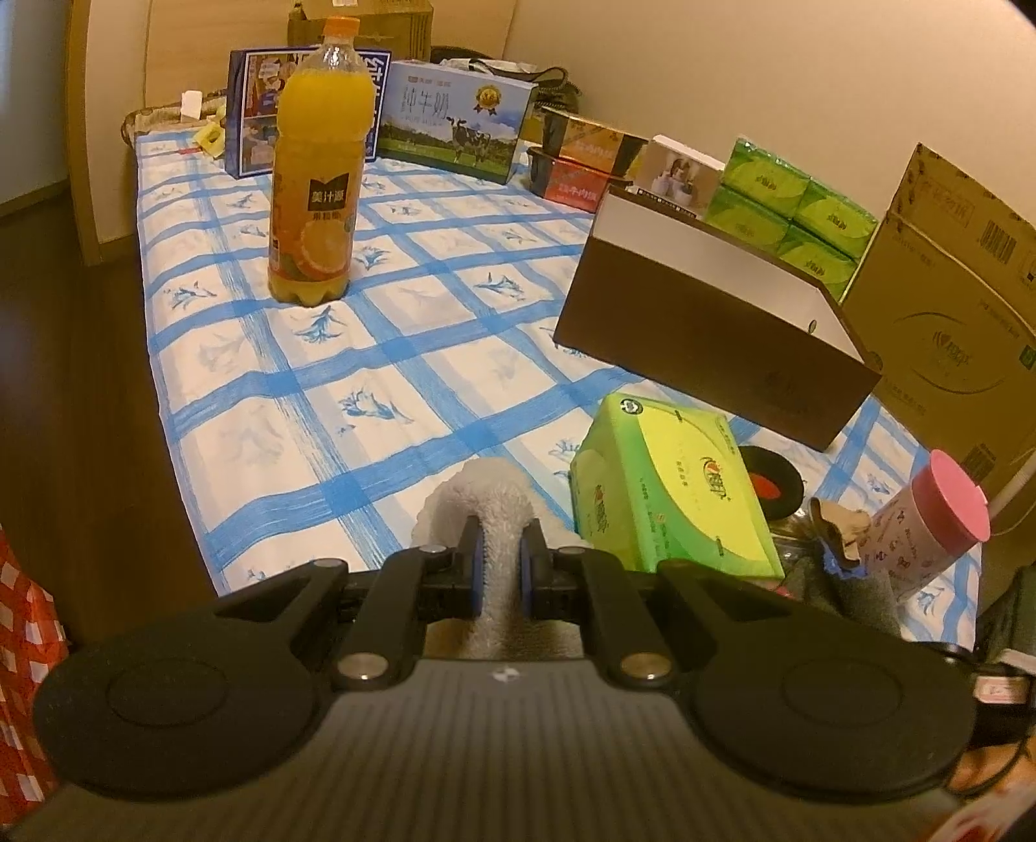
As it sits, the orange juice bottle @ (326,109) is 247 millimeters tall.
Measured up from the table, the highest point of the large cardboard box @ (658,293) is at 118 millimeters.
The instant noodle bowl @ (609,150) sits 764 millimeters from the camera.
